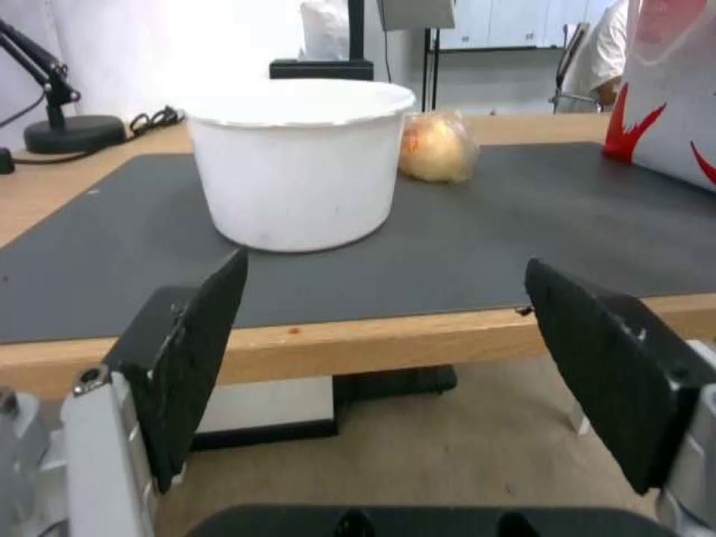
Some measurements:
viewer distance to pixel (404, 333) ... 26 cm
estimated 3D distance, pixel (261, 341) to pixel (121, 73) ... 78 cm
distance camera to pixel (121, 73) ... 78 cm
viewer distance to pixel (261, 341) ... 25 cm
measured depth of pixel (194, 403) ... 9 cm
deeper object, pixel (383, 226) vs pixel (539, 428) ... Pixel (539, 428)
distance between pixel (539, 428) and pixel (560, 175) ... 90 cm
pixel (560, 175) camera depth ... 50 cm
